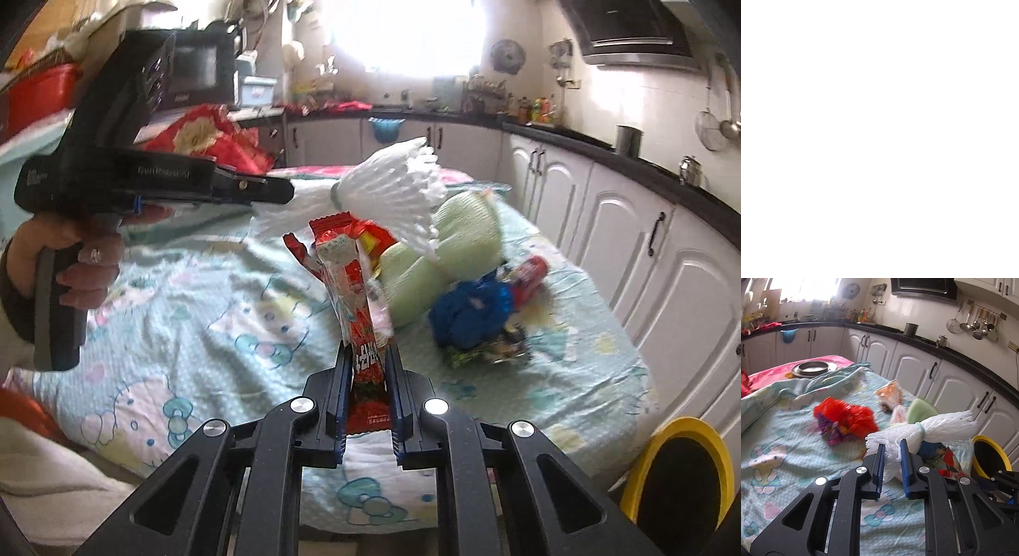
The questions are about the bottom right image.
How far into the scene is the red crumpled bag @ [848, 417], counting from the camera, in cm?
25.6
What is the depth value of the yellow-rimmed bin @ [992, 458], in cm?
44.8
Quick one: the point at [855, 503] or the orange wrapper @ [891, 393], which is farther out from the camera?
orange wrapper @ [891, 393]
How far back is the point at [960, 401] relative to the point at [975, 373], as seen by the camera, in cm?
14.1
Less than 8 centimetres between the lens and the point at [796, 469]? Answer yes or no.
No
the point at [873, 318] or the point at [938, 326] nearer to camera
point at [938, 326]
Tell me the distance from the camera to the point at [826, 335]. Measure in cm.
121.2
